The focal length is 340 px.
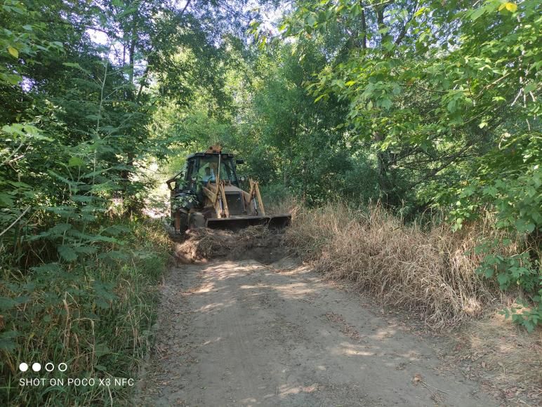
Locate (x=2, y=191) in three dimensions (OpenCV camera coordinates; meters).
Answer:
(-2.76, -0.12, 3.53)

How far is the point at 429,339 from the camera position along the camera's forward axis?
427 cm

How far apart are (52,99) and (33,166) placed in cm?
131

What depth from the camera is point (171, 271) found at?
22.7 ft

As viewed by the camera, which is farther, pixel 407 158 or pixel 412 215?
pixel 407 158

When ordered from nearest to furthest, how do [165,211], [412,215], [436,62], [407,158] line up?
1. [436,62]
2. [165,211]
3. [412,215]
4. [407,158]

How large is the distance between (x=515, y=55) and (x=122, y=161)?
224 inches

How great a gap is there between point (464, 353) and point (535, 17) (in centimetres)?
369

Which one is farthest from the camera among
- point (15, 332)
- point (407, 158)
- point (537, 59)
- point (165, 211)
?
point (407, 158)

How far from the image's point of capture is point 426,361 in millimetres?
3816

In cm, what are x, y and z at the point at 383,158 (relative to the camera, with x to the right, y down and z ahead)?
(329, -130, 1004)

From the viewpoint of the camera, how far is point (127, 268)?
16.5 feet

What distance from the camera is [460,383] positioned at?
3.45 meters

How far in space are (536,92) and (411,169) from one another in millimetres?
4793

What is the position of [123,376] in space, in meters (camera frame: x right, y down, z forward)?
(-1.39, 1.62, 3.22)

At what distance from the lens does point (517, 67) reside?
4.11 metres

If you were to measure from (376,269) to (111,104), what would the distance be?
18.4 ft

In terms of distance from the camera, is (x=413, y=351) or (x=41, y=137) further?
(x=413, y=351)

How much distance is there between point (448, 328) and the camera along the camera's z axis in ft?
14.3

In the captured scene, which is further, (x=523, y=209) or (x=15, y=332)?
(x=523, y=209)

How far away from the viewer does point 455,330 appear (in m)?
4.33

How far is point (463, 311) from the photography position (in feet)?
14.6

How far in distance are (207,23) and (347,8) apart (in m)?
7.62
